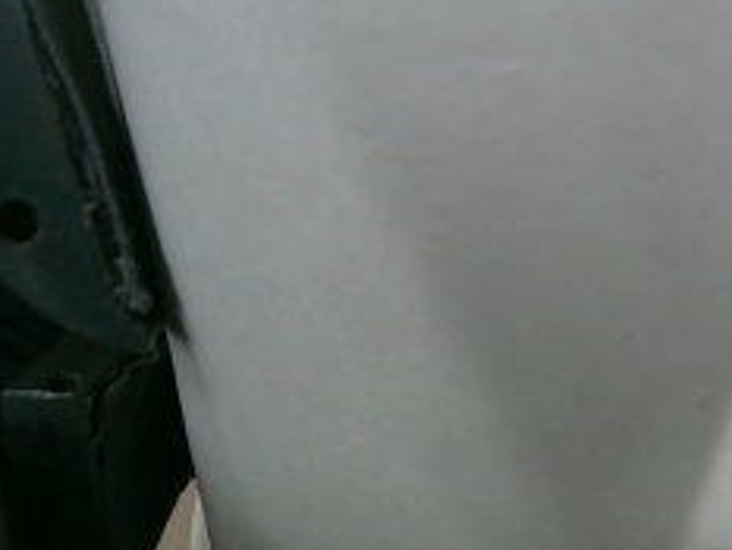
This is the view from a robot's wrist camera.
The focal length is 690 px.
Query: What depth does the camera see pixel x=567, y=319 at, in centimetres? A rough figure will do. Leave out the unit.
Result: 5
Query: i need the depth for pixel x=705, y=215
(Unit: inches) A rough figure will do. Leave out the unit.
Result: 2
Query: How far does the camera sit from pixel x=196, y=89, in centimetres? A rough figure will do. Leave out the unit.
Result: 5
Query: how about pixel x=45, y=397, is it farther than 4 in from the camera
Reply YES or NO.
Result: NO.
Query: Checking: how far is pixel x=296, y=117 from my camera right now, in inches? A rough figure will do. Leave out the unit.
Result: 2
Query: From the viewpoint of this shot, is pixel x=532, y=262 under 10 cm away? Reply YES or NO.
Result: YES.
